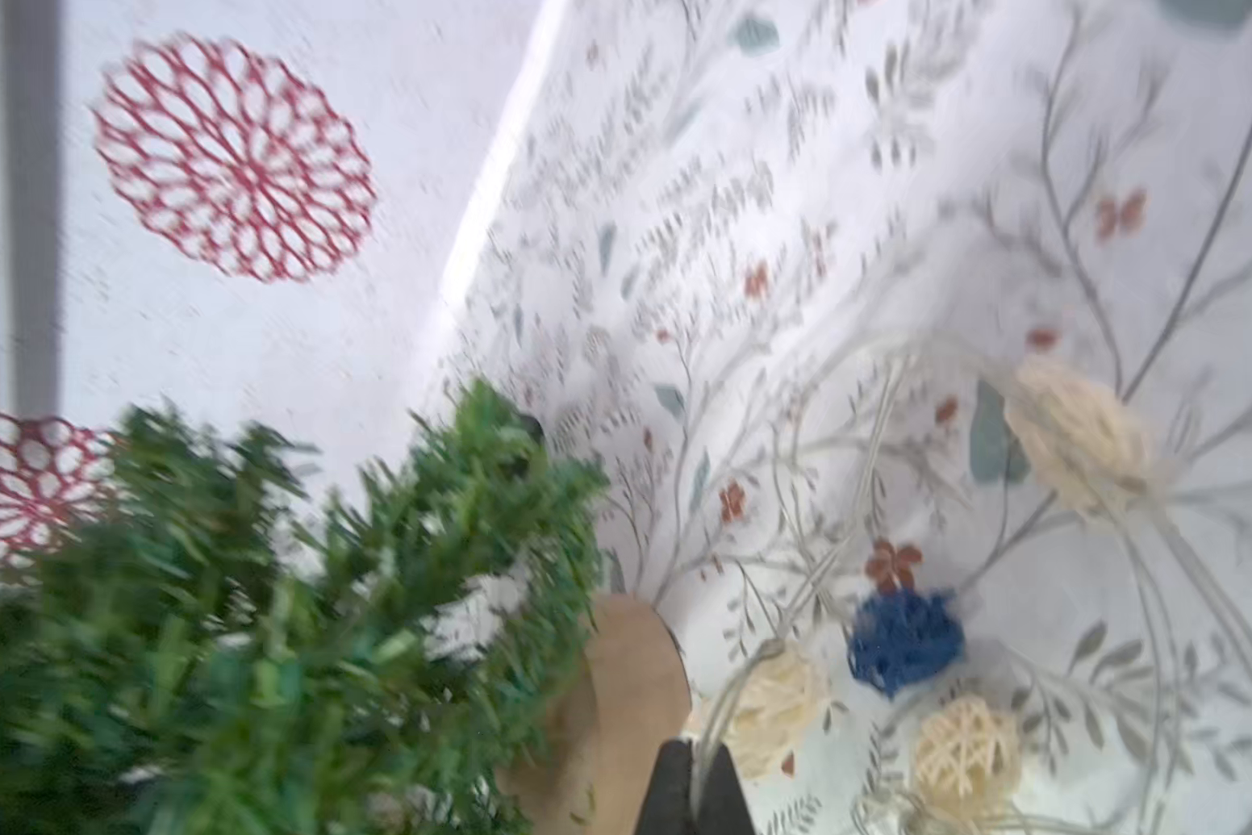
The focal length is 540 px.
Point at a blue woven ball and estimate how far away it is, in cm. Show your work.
Location: (907, 636)
Opposite edges: (848, 656), (959, 624)
Size in pixels = √((959 - 848)² + (656 - 624)²) = 116 px
Physical size ≈ 3.6 cm
Distance = focal length × physical size / size in pixels = 540 × 3.6 / 116 = 16.8 cm
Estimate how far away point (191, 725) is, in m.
0.135
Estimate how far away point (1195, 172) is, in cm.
13.3
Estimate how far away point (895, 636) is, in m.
0.168
